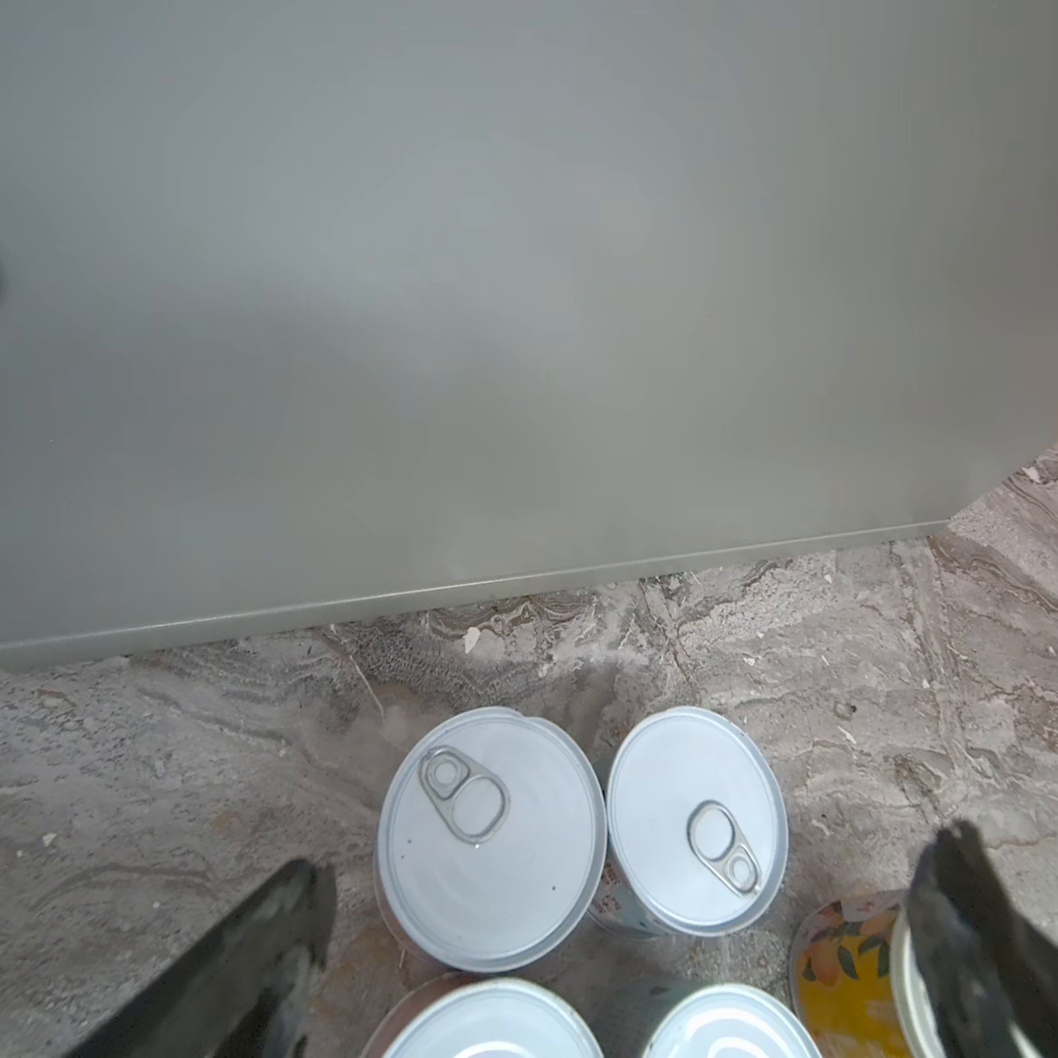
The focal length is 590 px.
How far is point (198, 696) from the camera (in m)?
0.24
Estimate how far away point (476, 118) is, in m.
0.12
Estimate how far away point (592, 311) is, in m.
0.17
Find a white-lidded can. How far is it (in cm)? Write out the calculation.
Location: (492, 824)
Edges: (383, 807), (599, 874)
Size in the image = sqrt((599 - 383)^2 + (874 - 807)^2) = 226 px
Actual size: about 7.4 cm
Distance = focal length * actual size / size in the image = 590 * 7.4 / 226 = 19.3 cm
